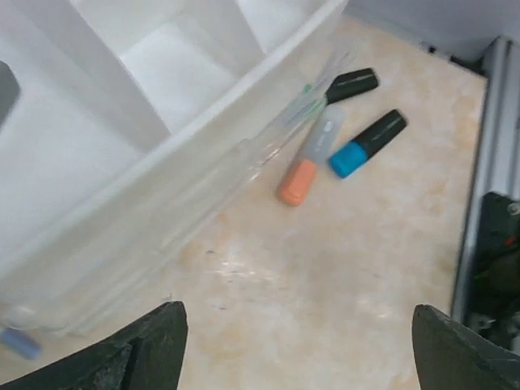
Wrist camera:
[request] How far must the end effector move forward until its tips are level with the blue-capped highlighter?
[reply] 32.7 cm
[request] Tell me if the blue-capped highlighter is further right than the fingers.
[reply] Yes
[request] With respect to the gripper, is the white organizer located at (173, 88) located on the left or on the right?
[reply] Left
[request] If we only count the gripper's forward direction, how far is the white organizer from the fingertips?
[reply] 12.3 cm
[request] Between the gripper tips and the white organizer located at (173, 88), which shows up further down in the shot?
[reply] The gripper tips
